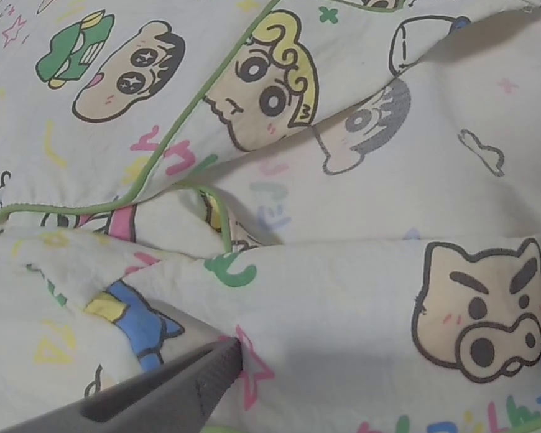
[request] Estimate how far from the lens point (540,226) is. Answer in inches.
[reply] Its depth is about 2.7 inches.
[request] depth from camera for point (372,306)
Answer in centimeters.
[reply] Looks like 7.2 centimeters.
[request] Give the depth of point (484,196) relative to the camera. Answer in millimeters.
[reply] It's roughly 74 millimeters from the lens.
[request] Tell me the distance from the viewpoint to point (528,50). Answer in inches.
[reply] Its depth is about 3.2 inches.
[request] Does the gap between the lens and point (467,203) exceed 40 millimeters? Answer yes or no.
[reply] Yes.
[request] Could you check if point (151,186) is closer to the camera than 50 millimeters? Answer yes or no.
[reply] No.
